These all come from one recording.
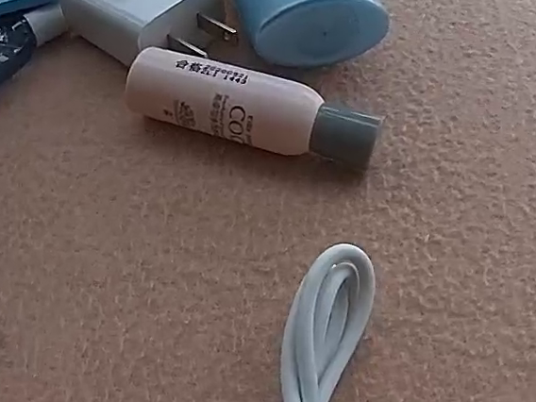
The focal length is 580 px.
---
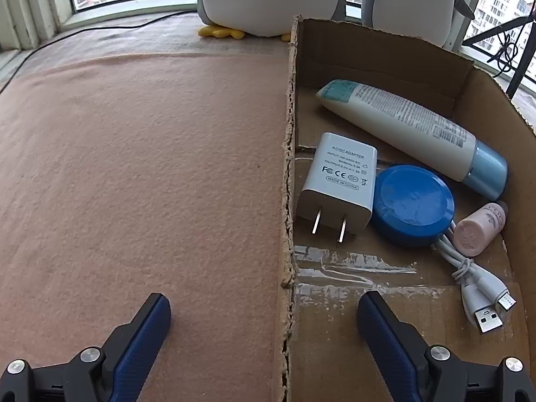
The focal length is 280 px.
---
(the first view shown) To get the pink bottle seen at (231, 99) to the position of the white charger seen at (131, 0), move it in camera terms 33 mm left, 39 mm up and 14 mm forward.
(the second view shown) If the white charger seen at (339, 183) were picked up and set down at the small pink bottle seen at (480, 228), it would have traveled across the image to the right.
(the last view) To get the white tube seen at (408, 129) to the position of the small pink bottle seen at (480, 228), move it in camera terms 20 mm right, 60 mm down and 39 mm back.
